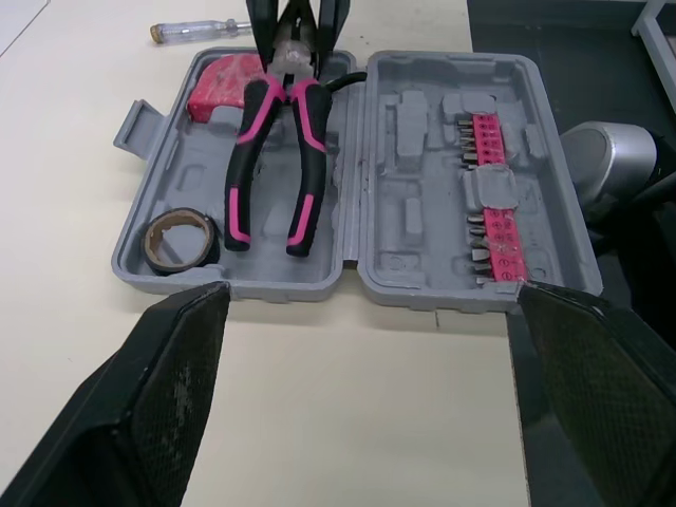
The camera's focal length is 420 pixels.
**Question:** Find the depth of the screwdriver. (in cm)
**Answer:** 35.1 cm

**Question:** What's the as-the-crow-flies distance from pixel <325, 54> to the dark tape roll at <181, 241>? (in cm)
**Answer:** 13.8 cm

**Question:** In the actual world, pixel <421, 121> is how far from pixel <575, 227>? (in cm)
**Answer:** 11.1 cm

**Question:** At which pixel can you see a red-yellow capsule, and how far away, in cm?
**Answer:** not visible

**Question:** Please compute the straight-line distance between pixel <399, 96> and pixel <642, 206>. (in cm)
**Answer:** 24.4 cm

